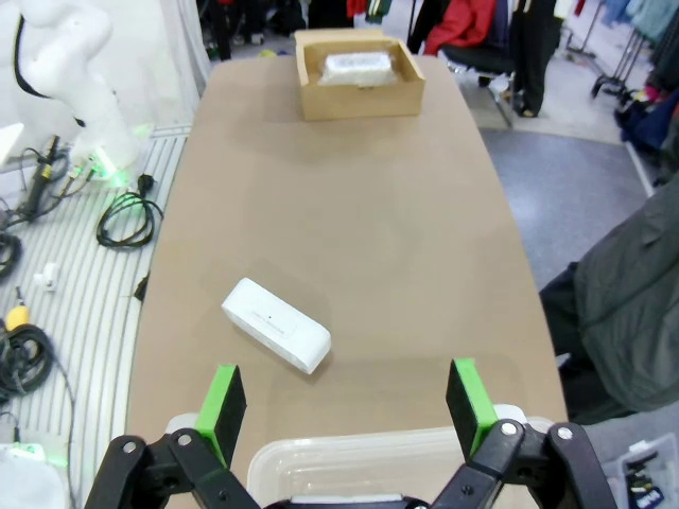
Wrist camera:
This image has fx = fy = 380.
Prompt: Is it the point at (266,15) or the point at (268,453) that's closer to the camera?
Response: The point at (268,453)

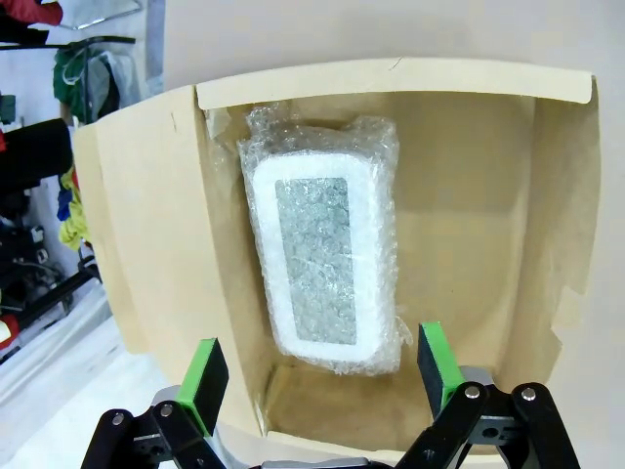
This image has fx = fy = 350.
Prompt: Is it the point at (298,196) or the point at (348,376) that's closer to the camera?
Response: The point at (298,196)

